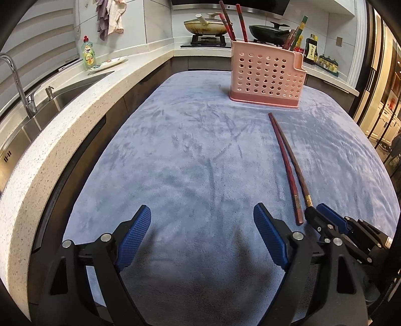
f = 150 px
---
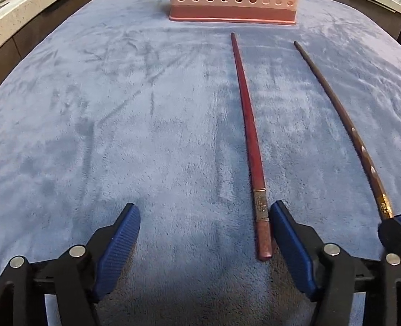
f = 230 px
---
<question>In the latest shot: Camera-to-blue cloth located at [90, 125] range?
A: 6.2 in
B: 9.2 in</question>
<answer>A</answer>
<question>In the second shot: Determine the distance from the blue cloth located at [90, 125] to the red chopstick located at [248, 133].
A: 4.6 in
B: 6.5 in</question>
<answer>A</answer>
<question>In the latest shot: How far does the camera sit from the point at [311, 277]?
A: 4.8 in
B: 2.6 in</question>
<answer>B</answer>
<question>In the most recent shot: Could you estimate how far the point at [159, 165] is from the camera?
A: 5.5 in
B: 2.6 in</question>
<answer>A</answer>
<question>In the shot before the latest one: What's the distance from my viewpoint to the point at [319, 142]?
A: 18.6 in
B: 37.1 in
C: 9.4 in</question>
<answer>C</answer>
